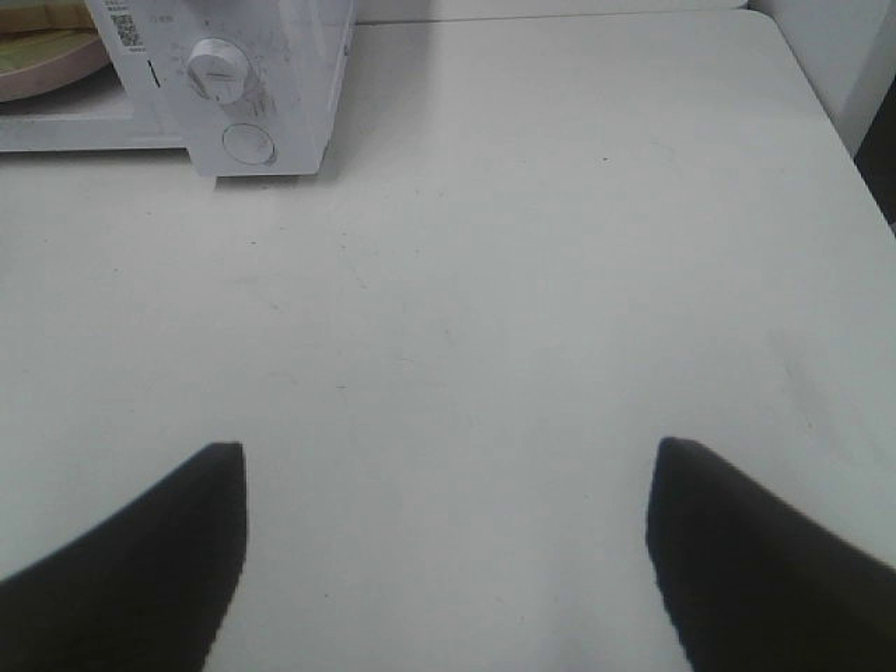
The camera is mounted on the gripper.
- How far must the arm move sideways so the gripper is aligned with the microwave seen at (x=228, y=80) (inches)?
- 5.1 inches to the left
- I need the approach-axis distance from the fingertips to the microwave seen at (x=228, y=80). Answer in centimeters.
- about 36.9 centimeters
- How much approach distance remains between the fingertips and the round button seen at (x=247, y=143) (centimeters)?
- about 41.4 centimeters
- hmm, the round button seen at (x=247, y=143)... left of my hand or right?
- left
